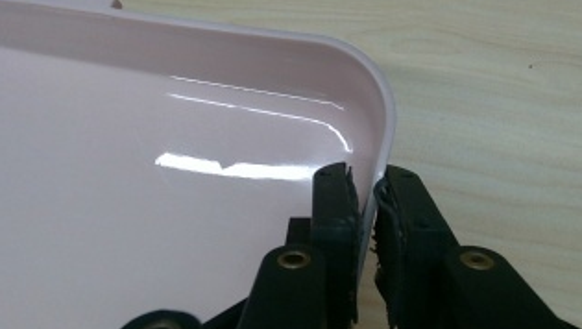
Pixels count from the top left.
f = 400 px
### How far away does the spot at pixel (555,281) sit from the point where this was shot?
In this image, the depth of the spot at pixel (555,281) is roughly 17.0 centimeters.

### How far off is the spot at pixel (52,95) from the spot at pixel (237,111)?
The real-world distance between the spot at pixel (237,111) and the spot at pixel (52,95) is approximately 9.9 centimeters.

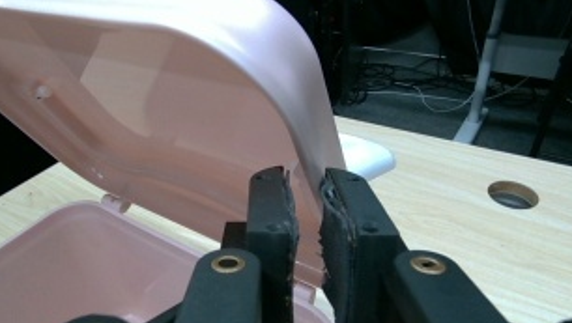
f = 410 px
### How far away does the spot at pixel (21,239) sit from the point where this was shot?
In this image, the depth of the spot at pixel (21,239) is roughly 25.3 centimeters.

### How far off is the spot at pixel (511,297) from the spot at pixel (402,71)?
The real-world distance between the spot at pixel (402,71) and the spot at pixel (511,297) is approximately 202.6 centimeters.

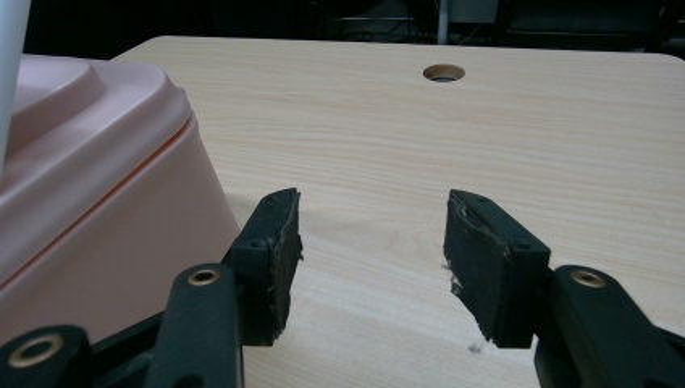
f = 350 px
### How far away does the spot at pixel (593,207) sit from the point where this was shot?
In this image, the depth of the spot at pixel (593,207) is roughly 25.0 centimeters.

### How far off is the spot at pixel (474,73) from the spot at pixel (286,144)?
The real-world distance between the spot at pixel (286,144) and the spot at pixel (474,73) is approximately 23.9 centimeters.

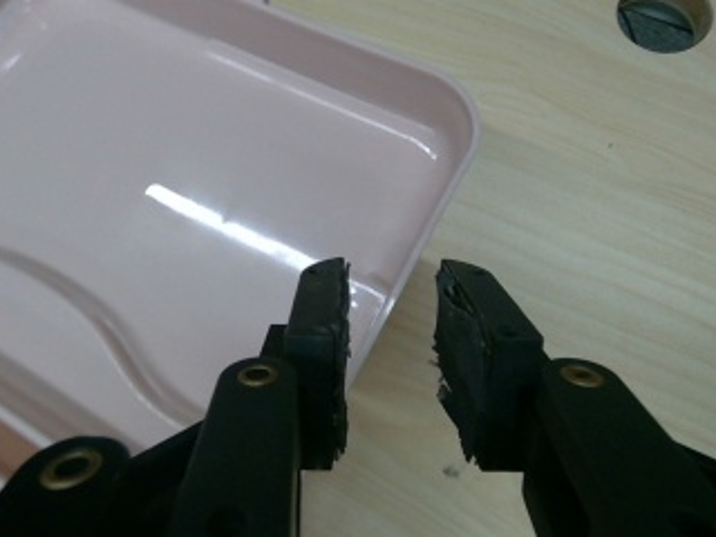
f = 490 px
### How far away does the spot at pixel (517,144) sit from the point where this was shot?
In this image, the depth of the spot at pixel (517,144) is roughly 26.0 centimeters.

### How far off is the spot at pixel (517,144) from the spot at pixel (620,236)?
The real-world distance between the spot at pixel (620,236) and the spot at pixel (517,144) is approximately 7.0 centimeters.

